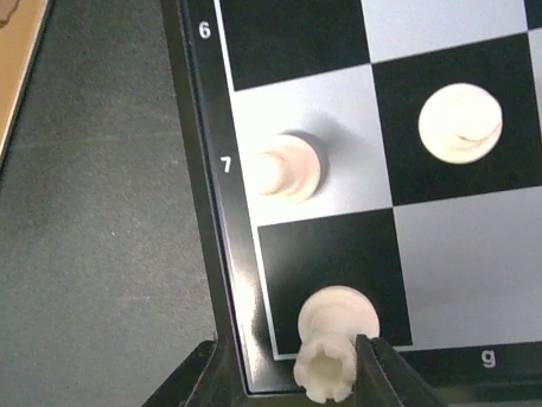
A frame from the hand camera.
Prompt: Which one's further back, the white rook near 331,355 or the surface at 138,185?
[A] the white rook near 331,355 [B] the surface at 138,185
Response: [B]

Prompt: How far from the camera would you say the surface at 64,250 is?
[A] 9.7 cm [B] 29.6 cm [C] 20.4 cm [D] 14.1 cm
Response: [D]

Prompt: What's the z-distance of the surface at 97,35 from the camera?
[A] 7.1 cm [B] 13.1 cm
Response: [B]

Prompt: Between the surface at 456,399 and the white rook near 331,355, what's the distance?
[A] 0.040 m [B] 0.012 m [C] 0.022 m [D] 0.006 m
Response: [A]

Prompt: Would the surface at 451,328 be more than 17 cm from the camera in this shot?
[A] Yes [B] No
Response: [B]

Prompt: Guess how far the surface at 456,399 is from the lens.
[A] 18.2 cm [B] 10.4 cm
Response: [B]

